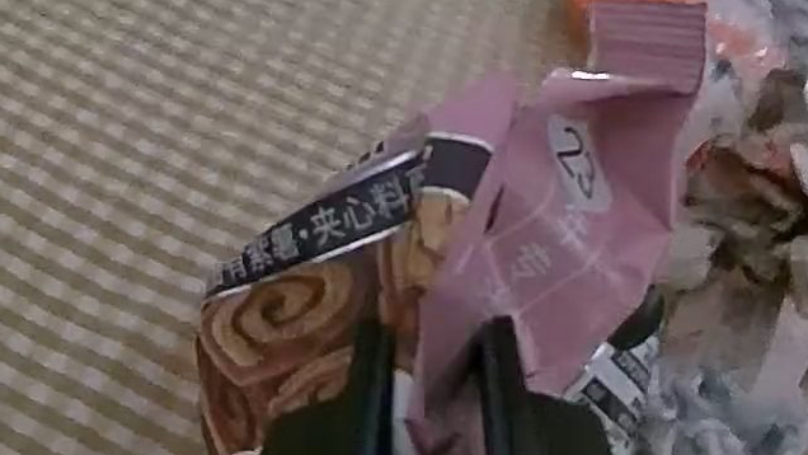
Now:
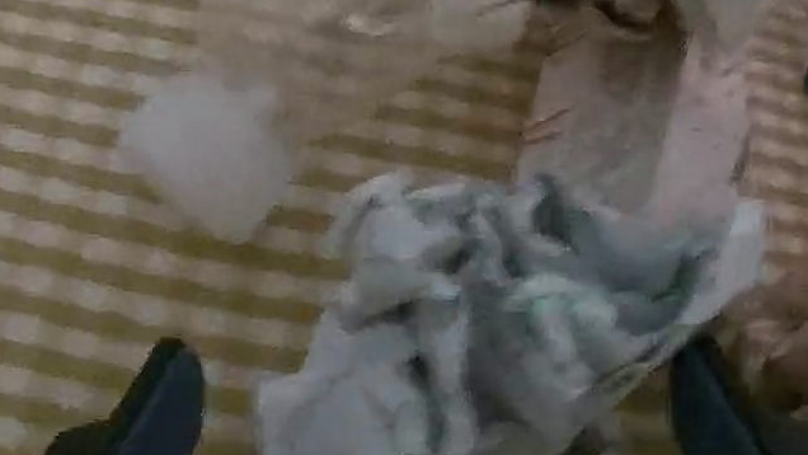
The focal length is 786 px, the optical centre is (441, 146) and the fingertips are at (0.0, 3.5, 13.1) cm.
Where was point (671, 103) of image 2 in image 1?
[771, 335]
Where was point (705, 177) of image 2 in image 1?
[787, 383]
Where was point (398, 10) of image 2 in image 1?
[615, 249]
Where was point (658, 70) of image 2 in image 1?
[763, 313]
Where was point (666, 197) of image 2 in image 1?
[761, 392]
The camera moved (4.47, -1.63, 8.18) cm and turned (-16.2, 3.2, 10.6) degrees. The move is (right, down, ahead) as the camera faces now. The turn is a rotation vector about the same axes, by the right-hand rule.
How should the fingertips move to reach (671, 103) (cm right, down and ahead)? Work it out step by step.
Same point in image 1: (771, 335)
Lens distortion: too large to triangulate
Depth by eye ≈ 14.5 cm
Right of the camera ≈ 4.4 cm
Down from the camera ≈ -0.8 cm
Offset = (right, down, depth) - fingertips = (4.4, -0.8, 14.5) - (0.0, 3.5, 13.1) = (4.4, -4.3, 1.4) cm
Between the fingers? no
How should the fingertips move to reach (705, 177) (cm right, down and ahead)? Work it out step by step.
Same point in image 1: (787, 383)
Lens distortion: too large to triangulate
Depth by eye ≈ 14.2 cm
Right of the camera ≈ 5.0 cm
Down from the camera ≈ 0.6 cm
Offset = (right, down, depth) - fingertips = (5.0, 0.6, 14.2) - (0.0, 3.5, 13.1) = (5.0, -2.9, 1.1) cm
Between the fingers? no
